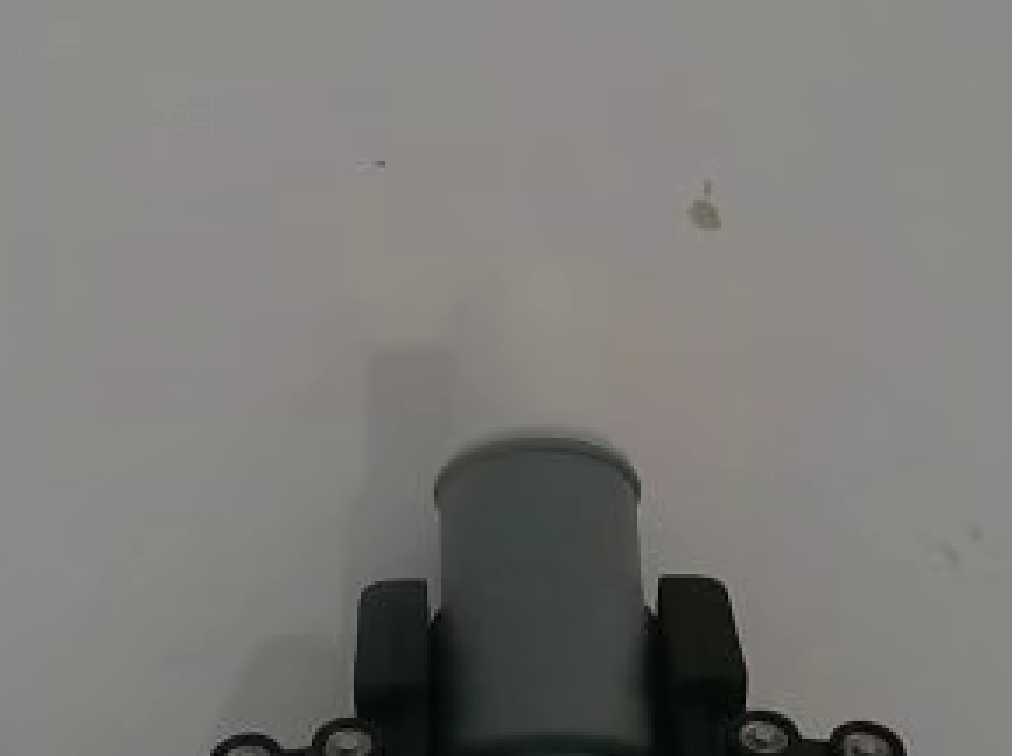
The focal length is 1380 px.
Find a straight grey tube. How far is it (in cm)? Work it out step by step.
Location: (548, 712)
Edges: (444, 681), (647, 670)
Span in pixels = √((647 − 444)² + (681 − 670)²) = 203 px
True span ≈ 2.3 cm
Depth = focal length × true span ÷ span in pixels = 1380 × 2.3 ÷ 203 = 15.6 cm
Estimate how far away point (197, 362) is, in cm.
20.4
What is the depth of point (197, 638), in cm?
18.1
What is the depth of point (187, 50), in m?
0.24
